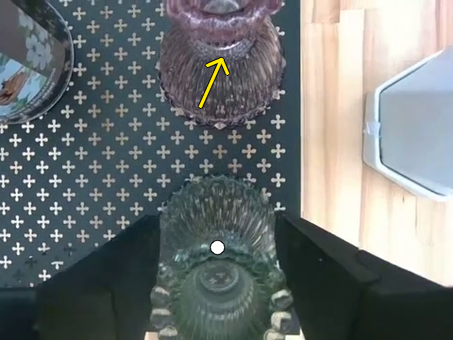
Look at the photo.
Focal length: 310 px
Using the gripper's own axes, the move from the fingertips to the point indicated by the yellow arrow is 0 cm right, 6 cm up and 3 cm forward.
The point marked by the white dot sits 9 cm from the camera.
